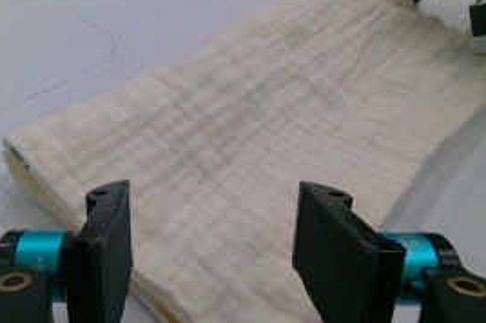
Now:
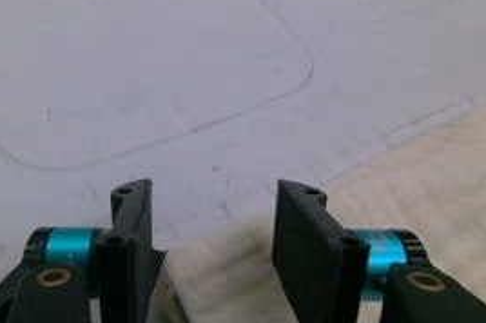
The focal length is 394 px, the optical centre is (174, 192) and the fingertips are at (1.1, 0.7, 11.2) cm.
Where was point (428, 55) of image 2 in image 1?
[199, 25]
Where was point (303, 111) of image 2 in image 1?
[111, 70]
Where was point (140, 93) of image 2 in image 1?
out of view
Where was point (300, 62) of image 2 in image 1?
[106, 45]
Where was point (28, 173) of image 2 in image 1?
out of view
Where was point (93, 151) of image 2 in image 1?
out of view
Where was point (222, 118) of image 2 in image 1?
[53, 86]
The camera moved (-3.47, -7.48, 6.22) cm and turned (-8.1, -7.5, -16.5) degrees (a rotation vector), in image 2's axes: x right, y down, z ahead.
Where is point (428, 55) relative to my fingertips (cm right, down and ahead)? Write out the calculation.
In image 1: (199, 25)
Lens distortion: small
Corrected for the turn = (199, 25) rotated by (8.1, 7.5, 16.5) degrees = (315, -27)
Parallax in x = 315 − 428 = -113 px
Pixels from centre = 315 − 174 = 141 px
Depth = (focal length × move right − pixels from centre × move ahead) ÷ parallax = (394 × (-3.47) − 141 × 6.22) ÷ (-113) = (-1367.18 − 877.02) ÷ (-113) = -2244.2 ÷ (-113) = 19.9 cm
Right of the camera ≈ 13.0 cm
Down from the camera ≈ -7.0 cm
Offset = (right, down, depth) − fingertips = (13.0, -7.0, 19.9) − (1.1, 0.7, 11.2) = (11.9, -7.7, 8.7) cm
Between the fingers? no
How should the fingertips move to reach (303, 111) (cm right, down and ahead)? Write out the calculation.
In image 1: (111, 70)
Lens distortion: small
Corrected for the turn = (111, 70) rotated by (8.1, 7.5, 16.5) degrees = (208, 1)
Parallax in y = 1 − 111 = -110 px
Pixels from centre = 1 − 192 = -191 px
Depth = (focal length × move down − pixels from centre × move ahead) ÷ parallax = (394 × (-7.48) − (-191) × 6.22) ÷ (-110) = (-2947.12 − (-1188.02)) ÷ (-110) = -1759.1 ÷ (-110) = 16.0 cm
Right of the camera = (x − centre x) × depth ÷ focal length = (303 − 174) × 16.0 ÷ 394 = 5.2 cm
Down from the camera = (y − centre y) × depth ÷ focal length = (111 − 192) × 16.0 ÷ 394 = -3.3 cm
Offset = (right, down, depth) − fingertips = (5.2, -3.3, 16.0) − (1.1, 0.7, 11.2) = (4.1, -4.0, 4.8) cm
Between the fingers? no
